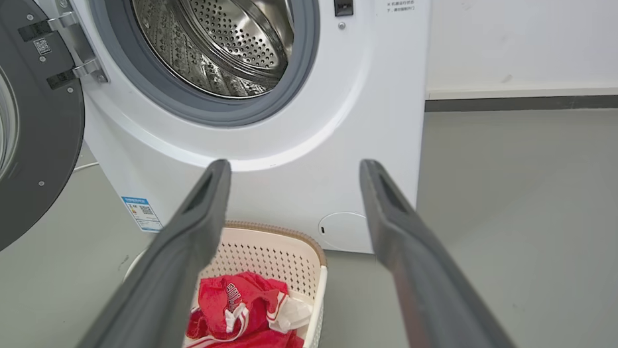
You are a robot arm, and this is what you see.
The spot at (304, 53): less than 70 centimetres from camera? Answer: yes
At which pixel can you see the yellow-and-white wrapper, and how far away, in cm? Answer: This image doesn't seem to have a yellow-and-white wrapper in it.
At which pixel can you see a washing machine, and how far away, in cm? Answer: (291, 133), 52.0 centimetres
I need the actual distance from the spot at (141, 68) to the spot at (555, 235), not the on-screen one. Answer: The distance is about 83.4 centimetres.
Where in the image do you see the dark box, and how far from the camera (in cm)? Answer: I don't see a dark box.
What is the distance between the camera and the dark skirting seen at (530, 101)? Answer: Looks like 99.1 centimetres.
